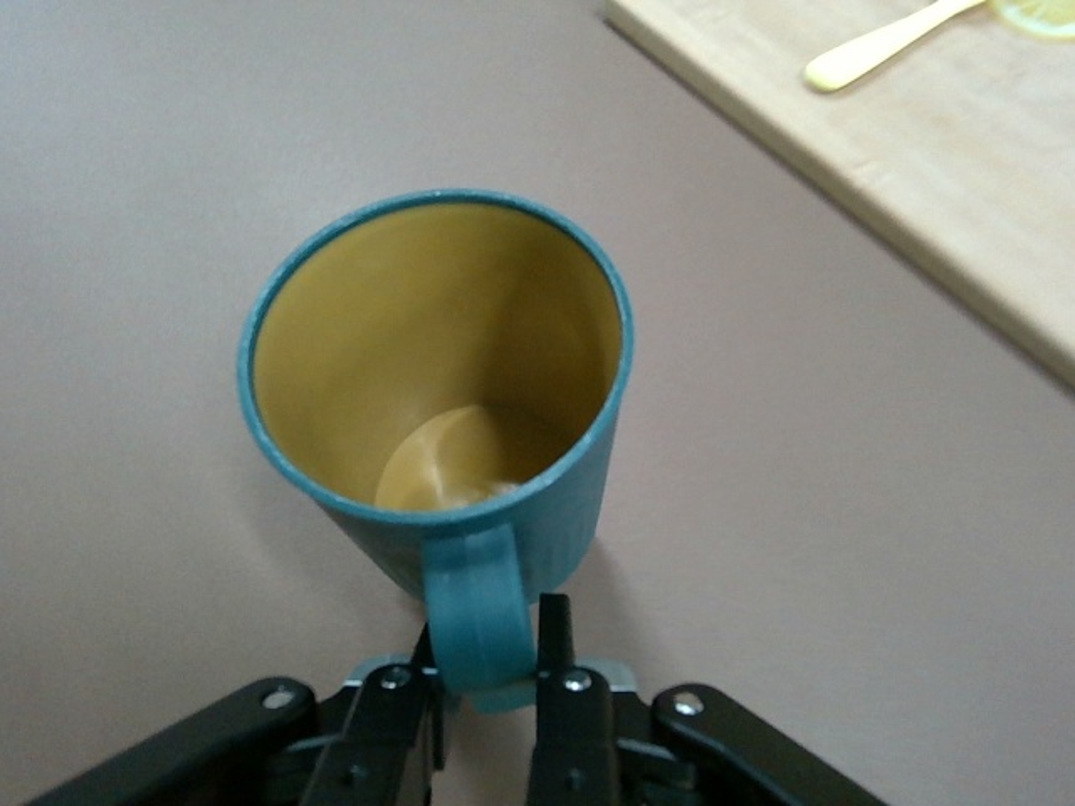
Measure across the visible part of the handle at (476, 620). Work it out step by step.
True size ≈ 1.8 cm
Edges: (430, 628), (528, 613)
Size in the image = √((528 − 430)² + (628 − 613)²) = 99 px
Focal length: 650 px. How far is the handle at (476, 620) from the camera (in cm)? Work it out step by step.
Distance = focal length × true size / size in the image = 650 × 1.8 / 99 = 11.8 cm
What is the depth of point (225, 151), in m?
0.337
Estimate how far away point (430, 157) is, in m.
0.335
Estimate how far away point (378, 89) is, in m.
0.357
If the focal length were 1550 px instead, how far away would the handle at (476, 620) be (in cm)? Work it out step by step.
Distance = focal length × true size / size in the image = 1550 × 1.8 / 99 = 28.2 cm
